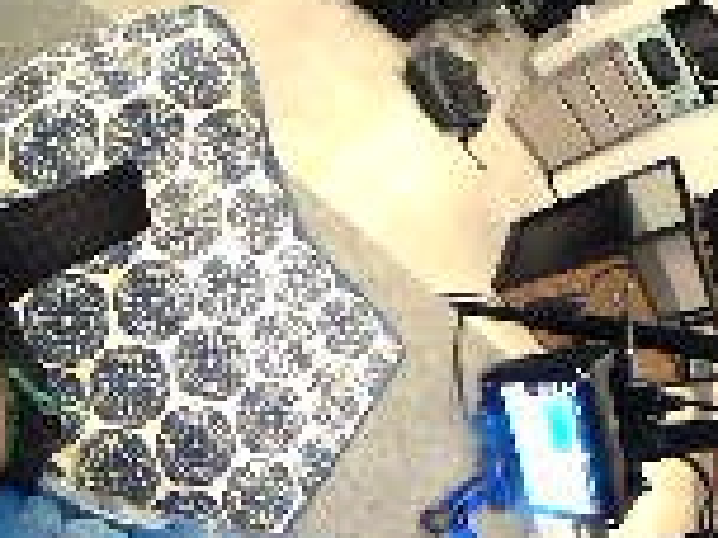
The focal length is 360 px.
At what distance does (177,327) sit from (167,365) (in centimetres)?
1.9

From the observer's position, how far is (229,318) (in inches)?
7.32

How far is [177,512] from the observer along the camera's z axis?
0.134 m

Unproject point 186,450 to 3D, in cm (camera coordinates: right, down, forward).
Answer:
(-8.6, 8.1, 14.9)

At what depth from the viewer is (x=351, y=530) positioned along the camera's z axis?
17.9cm

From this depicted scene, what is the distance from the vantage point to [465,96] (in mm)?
1354

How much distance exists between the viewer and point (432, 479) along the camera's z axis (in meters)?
0.220

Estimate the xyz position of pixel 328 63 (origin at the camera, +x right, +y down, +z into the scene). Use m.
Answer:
(-0.122, -0.707, 1.180)

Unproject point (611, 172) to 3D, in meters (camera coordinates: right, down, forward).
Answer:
(1.191, -0.545, 1.492)

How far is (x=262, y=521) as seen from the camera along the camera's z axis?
15.3cm

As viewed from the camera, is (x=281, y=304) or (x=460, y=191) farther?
(x=460, y=191)

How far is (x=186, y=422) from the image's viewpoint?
0.507 feet

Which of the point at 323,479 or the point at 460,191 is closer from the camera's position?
the point at 323,479

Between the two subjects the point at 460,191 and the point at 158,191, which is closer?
the point at 158,191

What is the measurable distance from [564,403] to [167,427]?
0.241 m

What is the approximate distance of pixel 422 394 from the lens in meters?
0.242

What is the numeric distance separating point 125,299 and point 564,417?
0.271 metres

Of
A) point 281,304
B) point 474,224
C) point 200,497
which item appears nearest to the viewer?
point 200,497

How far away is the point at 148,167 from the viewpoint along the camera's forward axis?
0.152 meters

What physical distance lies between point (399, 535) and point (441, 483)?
0.169ft

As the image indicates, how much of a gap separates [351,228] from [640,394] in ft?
0.765

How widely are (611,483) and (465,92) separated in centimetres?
149.2

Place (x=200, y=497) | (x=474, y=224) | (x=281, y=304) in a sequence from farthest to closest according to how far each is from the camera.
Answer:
(x=474, y=224) > (x=281, y=304) > (x=200, y=497)
